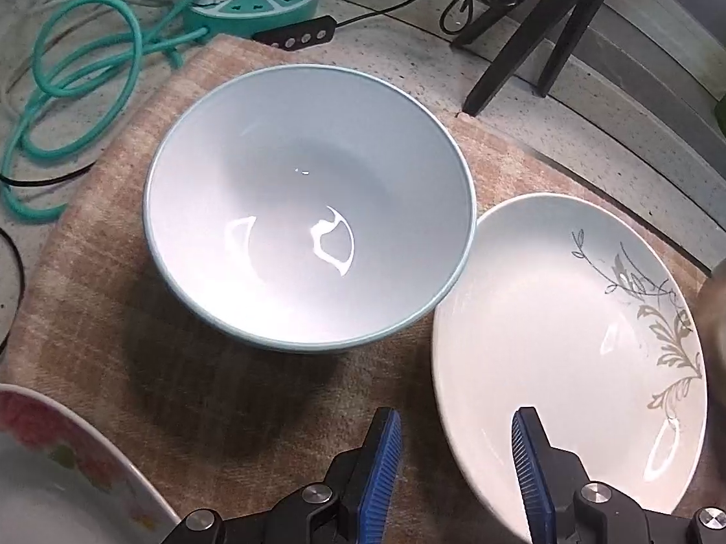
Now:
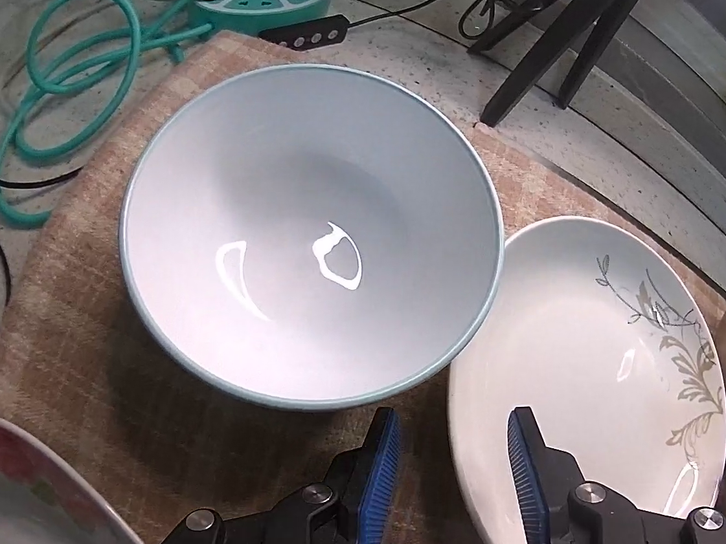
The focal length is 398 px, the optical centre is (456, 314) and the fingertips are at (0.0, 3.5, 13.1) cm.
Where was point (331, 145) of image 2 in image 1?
[324, 135]
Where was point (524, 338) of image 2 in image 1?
[504, 308]
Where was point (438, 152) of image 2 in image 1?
[418, 139]
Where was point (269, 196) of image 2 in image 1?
[269, 184]
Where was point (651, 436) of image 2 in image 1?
[632, 400]
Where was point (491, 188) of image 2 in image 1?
[466, 168]
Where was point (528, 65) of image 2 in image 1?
[506, 56]
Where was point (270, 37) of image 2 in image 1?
[263, 39]
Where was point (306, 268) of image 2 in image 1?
[303, 247]
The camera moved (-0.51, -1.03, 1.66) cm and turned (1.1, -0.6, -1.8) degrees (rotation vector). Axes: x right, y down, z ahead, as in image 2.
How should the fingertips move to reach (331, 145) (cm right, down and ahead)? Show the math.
Match in image 1: (324, 135)
Lens distortion: too large to triangulate
Depth ≈ 12.3 cm
Right of the camera ≈ -4.3 cm
Down from the camera ≈ -5.8 cm
Offset = (right, down, depth) − fingertips = (-4.3, -5.8, 12.3) − (0.0, 3.5, 13.1) = (-4.3, -9.3, -0.8) cm
Between the fingers? no
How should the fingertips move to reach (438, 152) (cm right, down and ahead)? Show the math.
Match in image 1: (418, 139)
Lens distortion: too large to triangulate
Depth ≈ 12.5 cm
Right of the camera ≈ -0.6 cm
Down from the camera ≈ -5.4 cm
Offset = (right, down, depth) − fingertips = (-0.6, -5.4, 12.5) − (0.0, 3.5, 13.1) = (-0.6, -8.9, -0.6) cm
Between the fingers? no
